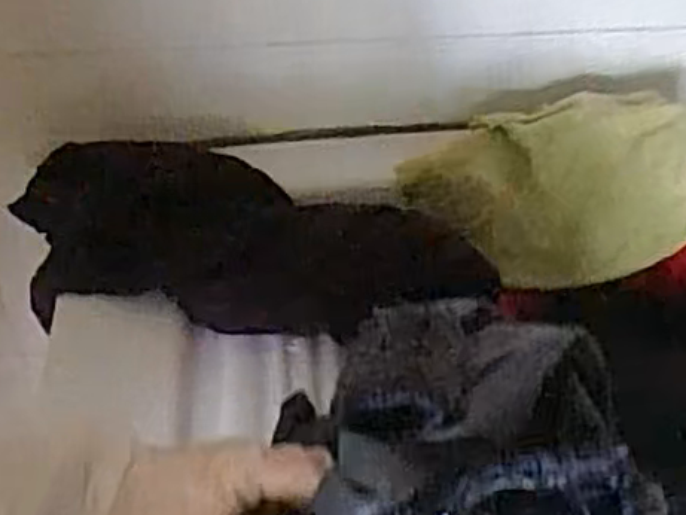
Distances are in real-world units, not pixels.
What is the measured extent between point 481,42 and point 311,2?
0.116 meters

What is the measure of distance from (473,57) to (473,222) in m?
0.114

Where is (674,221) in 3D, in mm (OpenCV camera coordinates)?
(204, -22, 607)

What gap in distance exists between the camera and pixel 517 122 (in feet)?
2.057

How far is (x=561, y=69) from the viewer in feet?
2.177

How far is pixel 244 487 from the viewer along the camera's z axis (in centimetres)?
37.3

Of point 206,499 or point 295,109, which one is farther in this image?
point 295,109

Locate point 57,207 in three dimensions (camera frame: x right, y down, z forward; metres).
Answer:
(-0.185, -0.032, 0.632)

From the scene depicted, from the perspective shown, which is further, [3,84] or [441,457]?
[3,84]

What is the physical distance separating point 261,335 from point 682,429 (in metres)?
0.261

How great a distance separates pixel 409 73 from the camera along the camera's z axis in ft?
2.163

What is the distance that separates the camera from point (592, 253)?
62.4 centimetres

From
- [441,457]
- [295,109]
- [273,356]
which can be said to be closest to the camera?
[441,457]

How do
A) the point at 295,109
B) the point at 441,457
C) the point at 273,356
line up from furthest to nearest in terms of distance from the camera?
the point at 295,109, the point at 273,356, the point at 441,457

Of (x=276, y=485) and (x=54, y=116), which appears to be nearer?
(x=276, y=485)

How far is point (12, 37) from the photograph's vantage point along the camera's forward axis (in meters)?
0.618

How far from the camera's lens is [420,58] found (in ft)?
2.139

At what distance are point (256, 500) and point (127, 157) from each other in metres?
0.315

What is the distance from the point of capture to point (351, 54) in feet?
2.124

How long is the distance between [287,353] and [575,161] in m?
0.213

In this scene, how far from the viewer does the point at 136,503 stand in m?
0.378

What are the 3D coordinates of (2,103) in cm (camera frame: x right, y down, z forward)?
(-22.6, -10.2, 64.5)

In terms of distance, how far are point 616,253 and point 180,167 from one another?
0.925 feet
